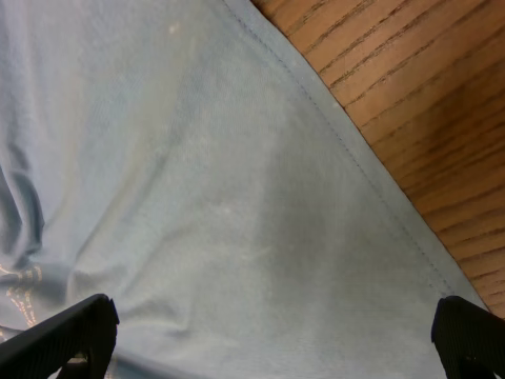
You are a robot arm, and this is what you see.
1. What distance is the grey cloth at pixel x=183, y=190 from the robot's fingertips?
around 11.7 centimeters
